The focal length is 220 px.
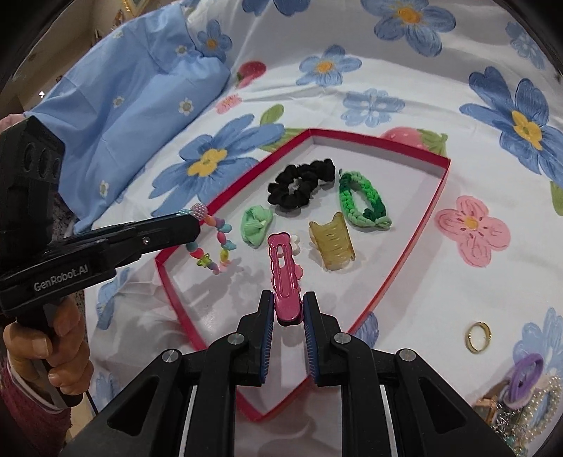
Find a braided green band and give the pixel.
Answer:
[362, 205]

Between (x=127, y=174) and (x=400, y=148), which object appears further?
(x=127, y=174)

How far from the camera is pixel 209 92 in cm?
49.4

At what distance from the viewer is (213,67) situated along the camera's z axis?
1.528ft

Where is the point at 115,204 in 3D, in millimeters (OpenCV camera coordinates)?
(-428, -93, 415)

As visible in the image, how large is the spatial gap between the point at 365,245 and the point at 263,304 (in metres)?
0.11

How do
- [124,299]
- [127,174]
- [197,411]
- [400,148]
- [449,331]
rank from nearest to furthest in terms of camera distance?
[197,411]
[449,331]
[124,299]
[400,148]
[127,174]

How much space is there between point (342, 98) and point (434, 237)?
306 millimetres

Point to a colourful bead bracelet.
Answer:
(215, 242)

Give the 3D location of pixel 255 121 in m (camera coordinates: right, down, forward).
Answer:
(-0.061, -0.238, 0.383)

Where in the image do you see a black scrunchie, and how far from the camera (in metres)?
[299, 186], 0.231 metres

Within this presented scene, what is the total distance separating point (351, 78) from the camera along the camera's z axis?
317 millimetres

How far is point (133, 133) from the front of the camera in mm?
420

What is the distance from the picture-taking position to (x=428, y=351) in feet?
0.37

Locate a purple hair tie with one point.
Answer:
(526, 376)

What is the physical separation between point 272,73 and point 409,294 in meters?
0.56

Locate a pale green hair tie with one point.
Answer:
(256, 224)

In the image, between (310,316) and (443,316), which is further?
(443,316)

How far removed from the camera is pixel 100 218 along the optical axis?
1.308ft

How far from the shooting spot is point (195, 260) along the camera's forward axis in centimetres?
23.4

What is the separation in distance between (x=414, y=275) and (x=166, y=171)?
0.48m

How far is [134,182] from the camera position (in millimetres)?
438

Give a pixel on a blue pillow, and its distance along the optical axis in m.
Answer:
[134, 105], 0.441 m
